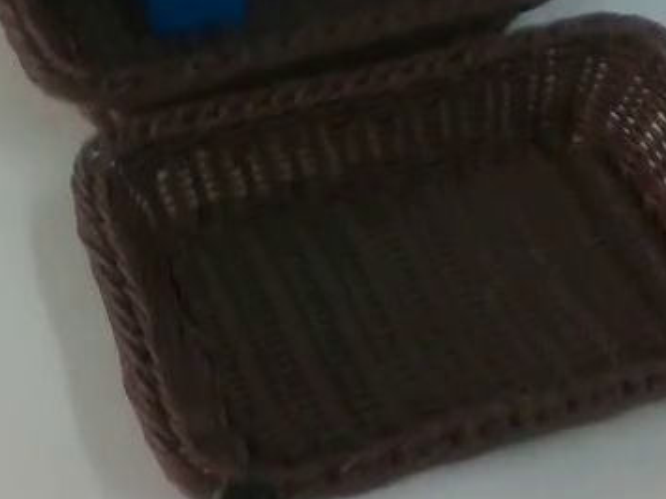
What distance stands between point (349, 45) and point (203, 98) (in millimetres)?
73

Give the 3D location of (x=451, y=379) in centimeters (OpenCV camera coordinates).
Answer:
(5.0, 5.6, 49.4)

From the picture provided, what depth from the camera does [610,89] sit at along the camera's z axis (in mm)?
565

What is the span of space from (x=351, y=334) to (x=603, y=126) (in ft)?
0.573

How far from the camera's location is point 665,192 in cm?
55.4

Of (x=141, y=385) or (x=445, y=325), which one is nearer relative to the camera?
(x=141, y=385)

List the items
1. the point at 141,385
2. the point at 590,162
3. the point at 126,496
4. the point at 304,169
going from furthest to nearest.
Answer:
the point at 590,162, the point at 304,169, the point at 126,496, the point at 141,385

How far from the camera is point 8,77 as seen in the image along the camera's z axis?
59.2 cm

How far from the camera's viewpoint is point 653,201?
55.8 centimetres

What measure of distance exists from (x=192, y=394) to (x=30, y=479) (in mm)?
78

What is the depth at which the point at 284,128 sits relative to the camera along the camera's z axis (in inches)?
20.44

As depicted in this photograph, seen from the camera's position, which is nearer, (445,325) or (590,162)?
(445,325)

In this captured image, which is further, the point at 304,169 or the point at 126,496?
the point at 304,169

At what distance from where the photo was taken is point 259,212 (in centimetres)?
53.5

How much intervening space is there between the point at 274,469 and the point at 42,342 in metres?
0.145

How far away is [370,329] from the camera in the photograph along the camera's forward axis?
50.5 cm

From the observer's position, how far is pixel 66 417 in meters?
0.481

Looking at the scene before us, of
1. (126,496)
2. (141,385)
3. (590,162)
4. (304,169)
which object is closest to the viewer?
(141,385)

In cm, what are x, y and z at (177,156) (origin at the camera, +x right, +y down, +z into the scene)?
(-6.9, -4.1, 50.7)

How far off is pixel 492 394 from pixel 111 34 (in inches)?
10.67

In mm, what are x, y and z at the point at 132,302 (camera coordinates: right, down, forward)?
(-78, 21, 442)

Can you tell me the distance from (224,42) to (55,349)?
0.627ft

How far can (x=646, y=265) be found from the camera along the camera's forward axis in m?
0.541
